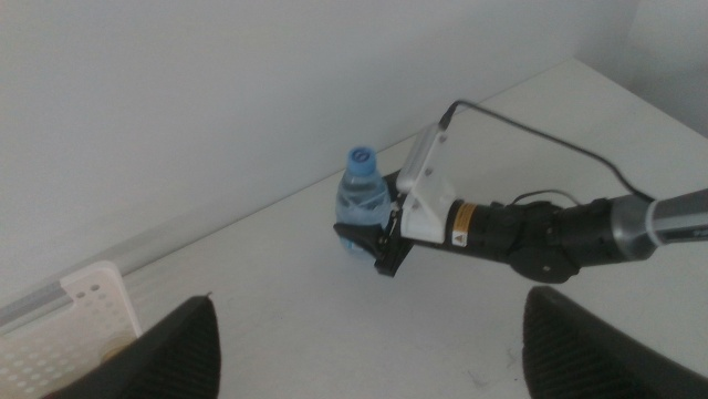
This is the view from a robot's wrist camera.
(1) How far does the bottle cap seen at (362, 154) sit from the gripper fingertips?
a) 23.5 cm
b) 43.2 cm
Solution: b) 43.2 cm
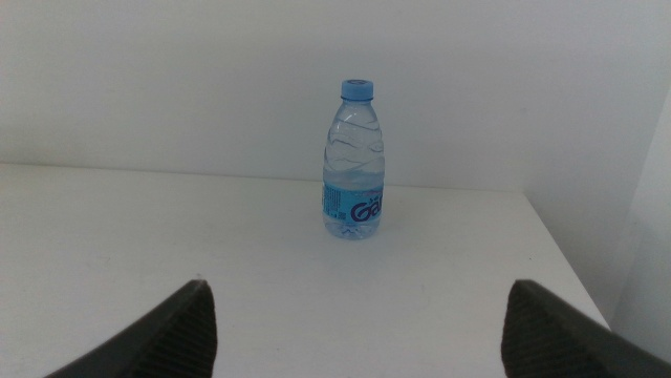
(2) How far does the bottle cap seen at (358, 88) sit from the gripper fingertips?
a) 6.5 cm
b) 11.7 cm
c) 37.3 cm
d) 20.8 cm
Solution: c) 37.3 cm
